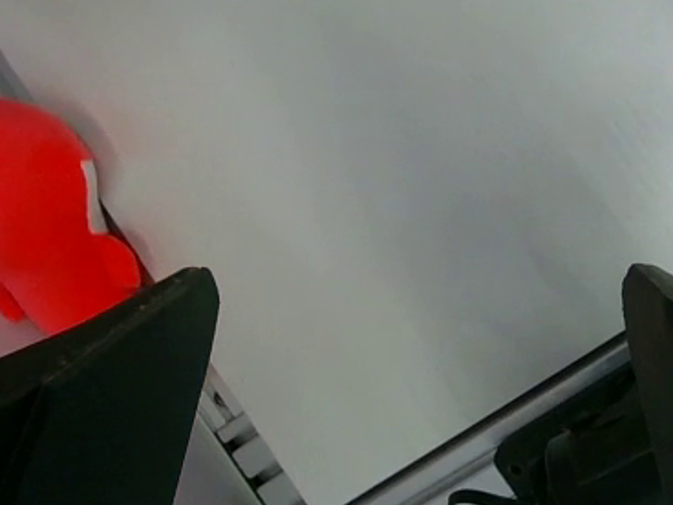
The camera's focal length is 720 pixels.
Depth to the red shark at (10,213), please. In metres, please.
0.436 metres from the camera.
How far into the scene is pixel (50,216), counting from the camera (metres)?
About 0.450 metres from the camera.
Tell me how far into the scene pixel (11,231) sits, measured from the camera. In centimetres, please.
Roughly 44.1 centimetres from the viewpoint.
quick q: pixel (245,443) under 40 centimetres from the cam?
no
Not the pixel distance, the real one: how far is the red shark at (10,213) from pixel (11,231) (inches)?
Best guess: 0.5 inches.
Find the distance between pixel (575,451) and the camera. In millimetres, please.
About 282 millimetres.
